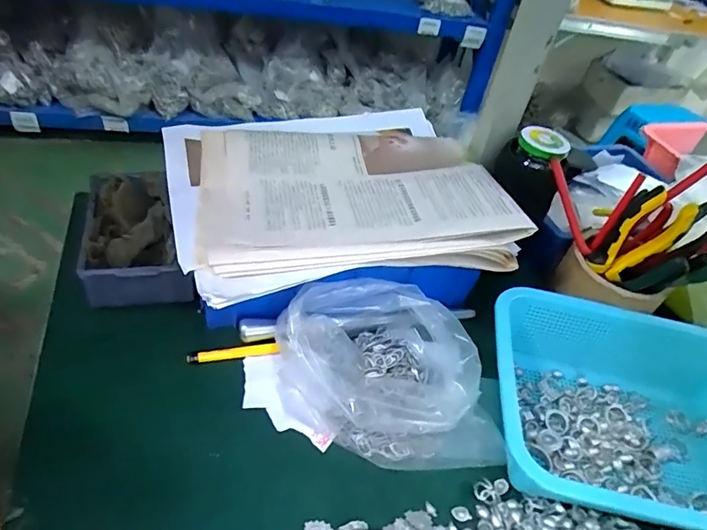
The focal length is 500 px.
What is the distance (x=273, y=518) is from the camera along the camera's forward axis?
0.352 metres

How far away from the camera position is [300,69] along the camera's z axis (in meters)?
1.788

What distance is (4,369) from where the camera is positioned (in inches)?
50.18

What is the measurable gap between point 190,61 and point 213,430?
2179 mm

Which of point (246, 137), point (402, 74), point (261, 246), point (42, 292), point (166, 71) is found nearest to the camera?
point (261, 246)

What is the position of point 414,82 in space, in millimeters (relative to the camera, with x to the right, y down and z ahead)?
(231, -690, 1875)

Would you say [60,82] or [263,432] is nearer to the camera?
[263,432]

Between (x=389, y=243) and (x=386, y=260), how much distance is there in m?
0.015

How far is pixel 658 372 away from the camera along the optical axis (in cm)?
48.5

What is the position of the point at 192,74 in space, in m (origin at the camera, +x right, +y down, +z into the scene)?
(-0.756, -0.897, 2.328)

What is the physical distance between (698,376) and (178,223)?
50.4 cm

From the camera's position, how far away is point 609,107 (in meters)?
2.114

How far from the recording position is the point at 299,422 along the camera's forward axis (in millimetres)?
412

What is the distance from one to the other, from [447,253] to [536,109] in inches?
80.31

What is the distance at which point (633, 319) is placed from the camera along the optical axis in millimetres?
468

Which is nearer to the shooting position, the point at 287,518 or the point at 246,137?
the point at 287,518

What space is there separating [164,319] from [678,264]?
453 millimetres

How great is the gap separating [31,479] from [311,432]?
0.200 m

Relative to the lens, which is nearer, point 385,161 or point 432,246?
point 432,246

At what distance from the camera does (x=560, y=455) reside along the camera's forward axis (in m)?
0.417

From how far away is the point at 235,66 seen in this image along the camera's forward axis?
211.4 centimetres

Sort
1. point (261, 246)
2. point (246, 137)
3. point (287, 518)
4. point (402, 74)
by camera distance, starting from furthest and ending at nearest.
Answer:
point (402, 74) > point (246, 137) > point (261, 246) > point (287, 518)

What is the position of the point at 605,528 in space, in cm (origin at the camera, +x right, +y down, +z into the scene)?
(19.3, 20.2, 38.0)
